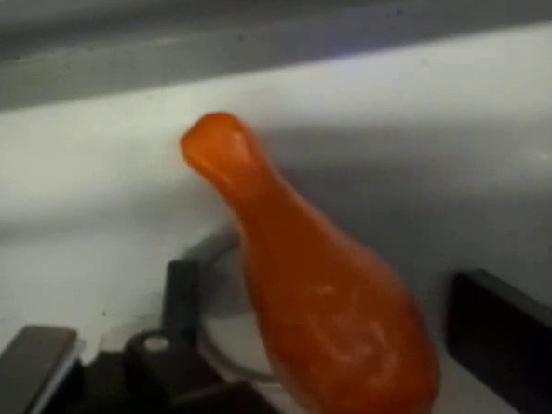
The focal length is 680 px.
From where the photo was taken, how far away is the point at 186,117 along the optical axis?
0.16 m

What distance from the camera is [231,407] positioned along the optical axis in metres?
0.10

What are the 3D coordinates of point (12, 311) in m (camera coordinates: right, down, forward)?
(-0.068, 0.027, 0.171)

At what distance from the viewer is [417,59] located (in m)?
0.15

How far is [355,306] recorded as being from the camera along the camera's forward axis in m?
0.14

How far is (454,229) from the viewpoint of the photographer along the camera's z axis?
0.520 ft

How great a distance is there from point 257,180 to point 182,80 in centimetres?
2.9

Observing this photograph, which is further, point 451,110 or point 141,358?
point 451,110

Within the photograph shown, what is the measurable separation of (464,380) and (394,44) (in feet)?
0.27

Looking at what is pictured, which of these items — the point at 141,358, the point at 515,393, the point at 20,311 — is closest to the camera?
the point at 141,358

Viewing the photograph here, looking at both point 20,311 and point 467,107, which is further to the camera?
point 20,311

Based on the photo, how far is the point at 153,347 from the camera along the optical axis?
117 millimetres

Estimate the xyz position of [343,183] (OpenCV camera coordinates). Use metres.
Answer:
(0.015, -0.005, 0.158)

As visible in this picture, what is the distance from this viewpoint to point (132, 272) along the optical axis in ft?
0.55

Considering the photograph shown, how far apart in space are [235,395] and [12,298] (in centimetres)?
9.5

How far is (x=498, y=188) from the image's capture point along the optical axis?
155 mm

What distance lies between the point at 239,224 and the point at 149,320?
39 mm
